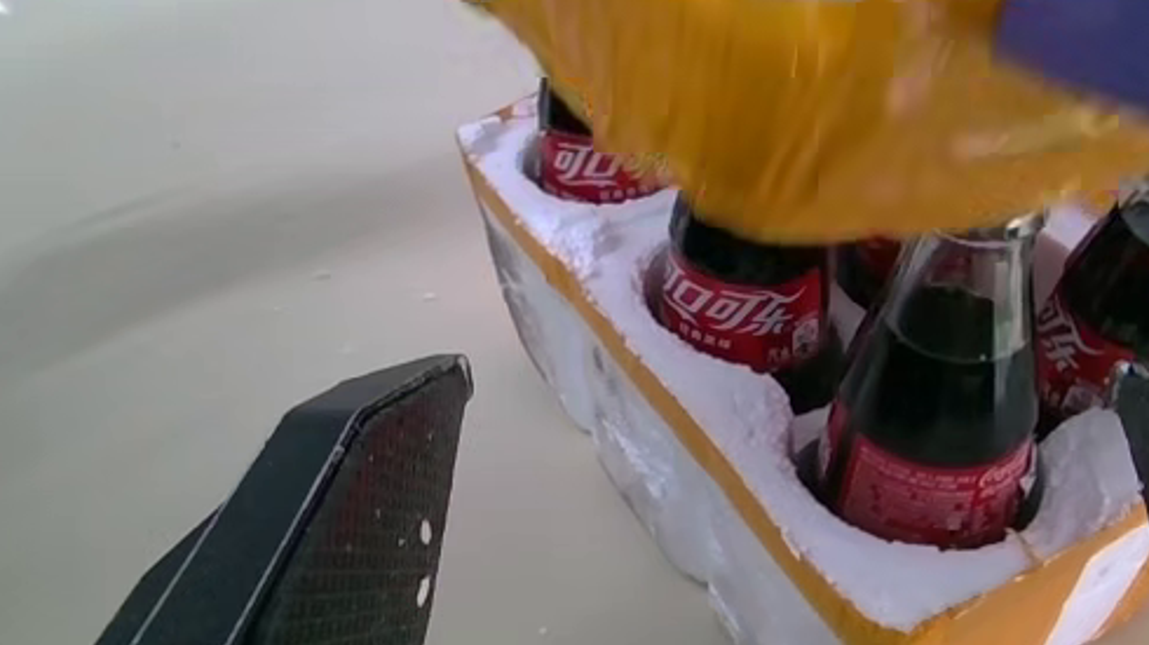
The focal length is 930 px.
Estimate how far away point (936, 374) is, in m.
0.200
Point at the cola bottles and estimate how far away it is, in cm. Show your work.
Position in the image: (934, 413)
Endpoints: (842, 381), (1035, 381)
Apparent span = 1035 - 842 = 193 px
Actual span: about 4.3 cm
Depth = focal length * actual span / apparent span = 930 * 4.3 / 193 = 20.7 cm
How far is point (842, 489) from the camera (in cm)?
22.6
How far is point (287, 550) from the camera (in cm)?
6.4
